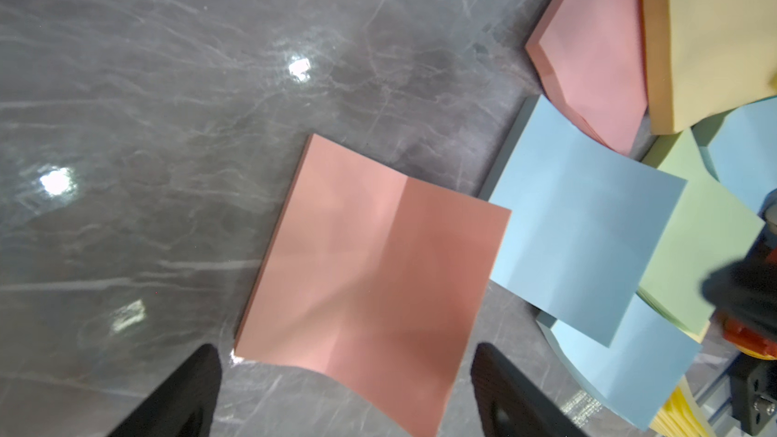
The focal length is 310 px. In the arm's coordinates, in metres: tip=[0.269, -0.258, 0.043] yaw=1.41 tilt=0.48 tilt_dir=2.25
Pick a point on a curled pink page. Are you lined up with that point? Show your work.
Curled pink page: at (369, 290)
Spot straight below the gripper: (328, 320)
Gap right in the image ~ 0.015 m
Gap up in the image ~ 0.009 m
Image right, in the arm's axes = (cos(yaw), sin(yaw)) = (cos(1.41), sin(1.41)) = (0.160, 0.987)
Image up, in the arm's axes = (-sin(yaw), cos(yaw)) = (-0.987, 0.160)
Move = gap right * image right + gap up * image up = 0.015 * (0.160, 0.987) + 0.009 * (-0.987, 0.160) = (-0.006, 0.016) m
Goal = tip + move = (0.269, -0.258) + (-0.006, 0.016) = (0.263, -0.242) m
Length of the move = sqrt((-0.006)**2 + 0.016**2) = 0.017 m
Lined up (within 0.02 m)? 0.017 < 0.02, so yes
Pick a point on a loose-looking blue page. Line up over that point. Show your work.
Loose-looking blue page: at (631, 373)
Spot straight below the gripper: (328, 320)
Gap right in the image ~ 0.161 m
Gap up in the image ~ -0.051 m
Image right, in the arm's axes = (cos(yaw), sin(yaw)) = (cos(1.41), sin(1.41)) = (0.160, 0.987)
Image up, in the arm's axes = (-sin(yaw), cos(yaw)) = (-0.987, 0.160)
Move = gap right * image right + gap up * image up = 0.161 * (0.160, 0.987) + (-0.051) * (-0.987, 0.160) = (0.076, 0.151) m
Goal = tip + move = (0.269, -0.258) + (0.076, 0.151) = (0.345, -0.107) m
Length of the move = sqrt(0.076**2 + 0.151**2) = 0.169 m
Lined up before the move (within 0.02 m)? 0.169 >= 0.02, so no
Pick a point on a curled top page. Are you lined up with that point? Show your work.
Curled top page: at (591, 203)
Spot straight below the gripper: (328, 320)
Gap right in the image ~ 0.123 m
Gap up in the image ~ 0.035 m
Image right, in the arm's axes = (cos(yaw), sin(yaw)) = (cos(1.41), sin(1.41)) = (0.160, 0.987)
Image up, in the arm's axes = (-sin(yaw), cos(yaw)) = (-0.987, 0.160)
Move = gap right * image right + gap up * image up = 0.123 * (0.160, 0.987) + 0.035 * (-0.987, 0.160) = (-0.015, 0.127) m
Goal = tip + move = (0.269, -0.258) + (-0.015, 0.127) = (0.254, -0.131) m
Length of the move = sqrt((-0.015)**2 + 0.127**2) = 0.128 m
Lined up (within 0.02 m)? 0.128 >= 0.02, so no
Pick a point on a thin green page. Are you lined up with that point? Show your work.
Thin green page: at (711, 230)
Spot straight below the gripper: (328, 320)
Gap right in the image ~ 0.220 m
Gap up in the image ~ 0.015 m
Image right, in the arm's axes = (cos(yaw), sin(yaw)) = (cos(1.41), sin(1.41)) = (0.160, 0.987)
Image up, in the arm's axes = (-sin(yaw), cos(yaw)) = (-0.987, 0.160)
Move = gap right * image right + gap up * image up = 0.220 * (0.160, 0.987) + 0.015 * (-0.987, 0.160) = (0.020, 0.220) m
Goal = tip + move = (0.269, -0.258) + (0.020, 0.220) = (0.289, -0.038) m
Length of the move = sqrt(0.020**2 + 0.220**2) = 0.221 m
Lined up (within 0.02 m)? 0.221 >= 0.02, so no
